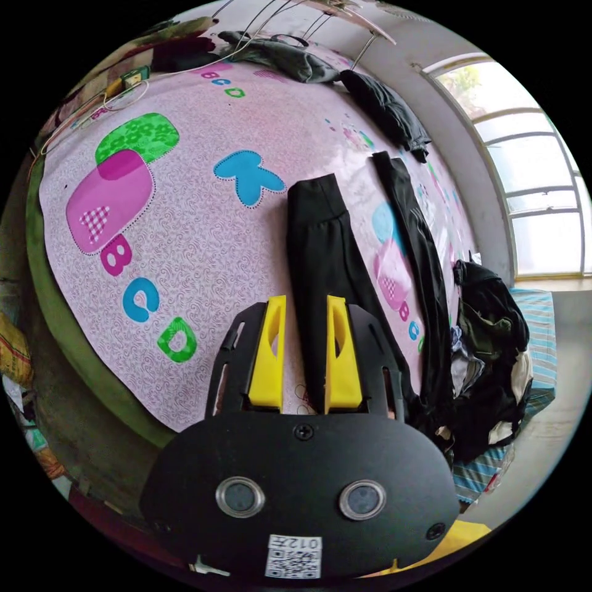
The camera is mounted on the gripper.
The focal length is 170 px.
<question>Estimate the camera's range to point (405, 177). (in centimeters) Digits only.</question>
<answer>40.4</answer>
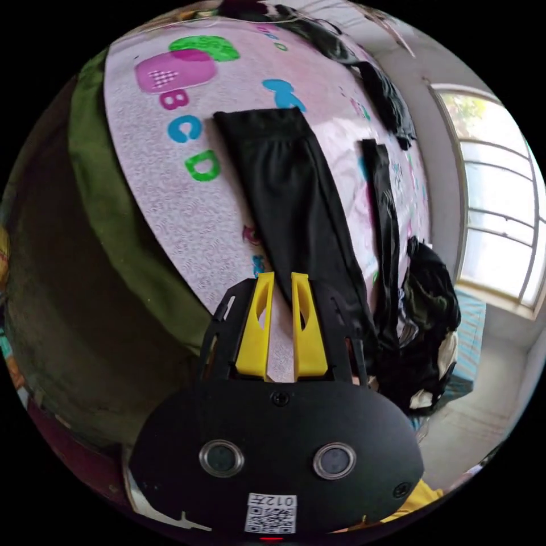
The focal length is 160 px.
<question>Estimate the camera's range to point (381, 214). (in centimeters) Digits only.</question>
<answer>36.9</answer>
